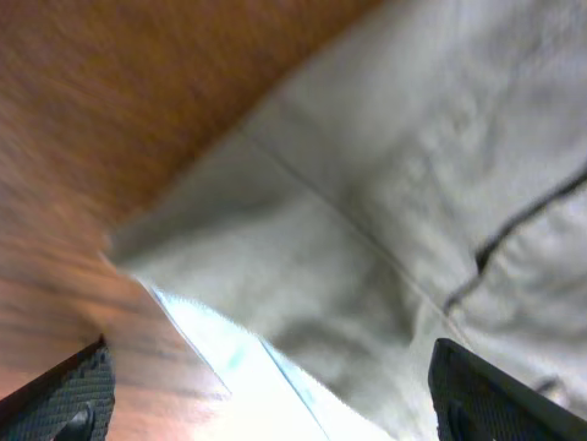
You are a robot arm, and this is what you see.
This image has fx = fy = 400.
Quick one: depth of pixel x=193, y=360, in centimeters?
Around 10.5 cm
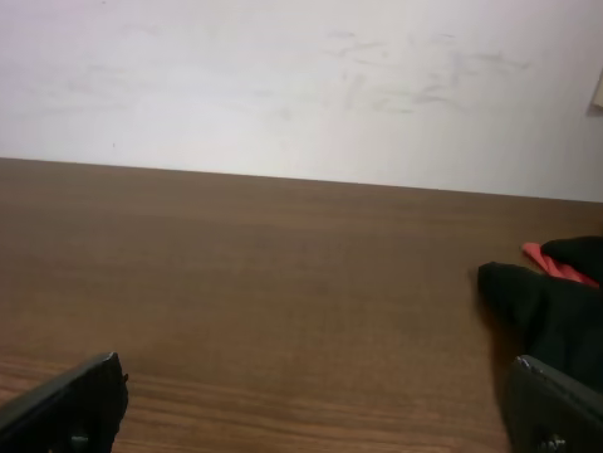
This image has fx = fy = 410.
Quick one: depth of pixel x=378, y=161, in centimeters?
Around 61.5 cm
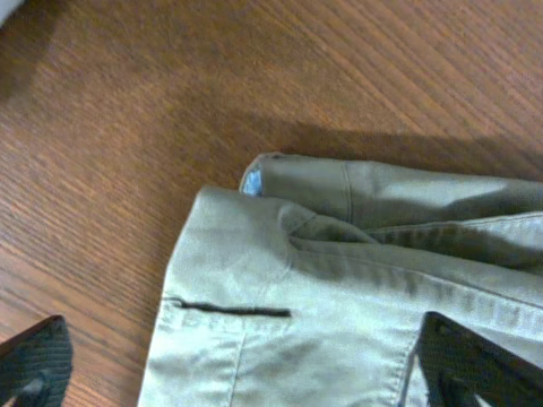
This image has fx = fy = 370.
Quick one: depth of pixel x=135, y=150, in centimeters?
Around 15.6 cm
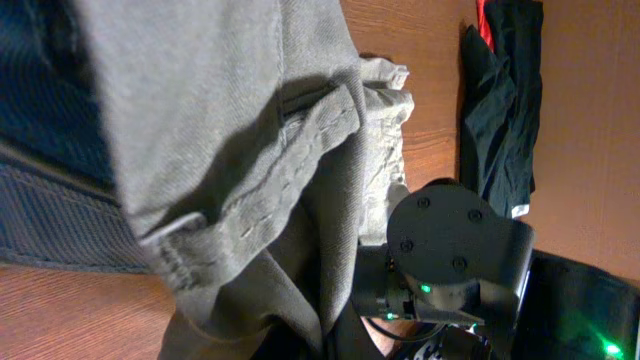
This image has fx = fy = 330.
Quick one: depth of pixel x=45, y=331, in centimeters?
Around 21.7 cm
